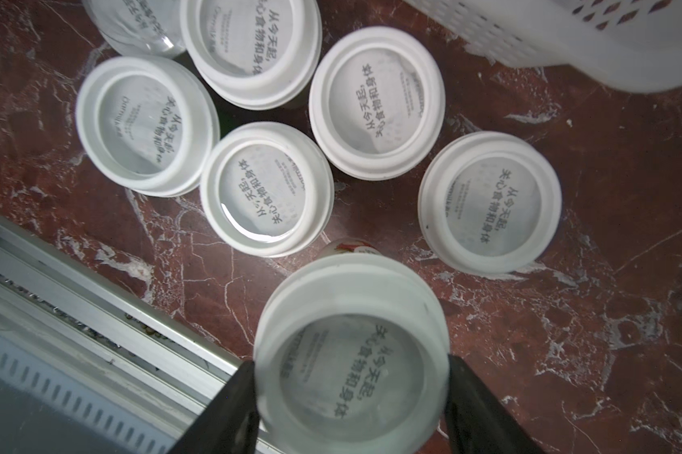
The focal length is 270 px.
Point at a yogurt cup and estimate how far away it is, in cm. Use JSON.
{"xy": [376, 101], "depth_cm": 15.0}
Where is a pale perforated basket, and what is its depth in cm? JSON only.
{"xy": [646, 32], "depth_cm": 12.1}
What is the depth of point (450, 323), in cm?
23.0
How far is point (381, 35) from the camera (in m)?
0.133
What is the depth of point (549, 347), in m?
0.227
